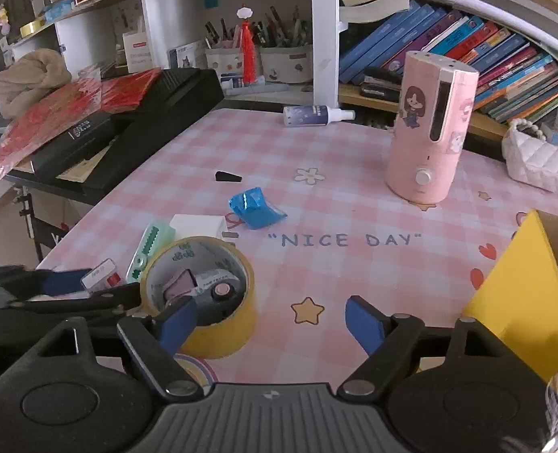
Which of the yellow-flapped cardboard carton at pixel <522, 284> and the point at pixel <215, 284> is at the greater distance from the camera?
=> point at pixel <215, 284>
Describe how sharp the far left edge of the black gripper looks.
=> Blurry and out of focus
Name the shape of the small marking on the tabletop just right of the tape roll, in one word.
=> Star
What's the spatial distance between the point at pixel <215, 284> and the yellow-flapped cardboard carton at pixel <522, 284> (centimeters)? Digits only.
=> 20.6
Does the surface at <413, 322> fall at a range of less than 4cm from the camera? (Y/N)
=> N
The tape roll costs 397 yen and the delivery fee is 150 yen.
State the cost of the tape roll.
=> The tape roll costs 397 yen.
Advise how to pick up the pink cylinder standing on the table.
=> Grip it firmly around its sides and keep it upright so it doesn't tip over.
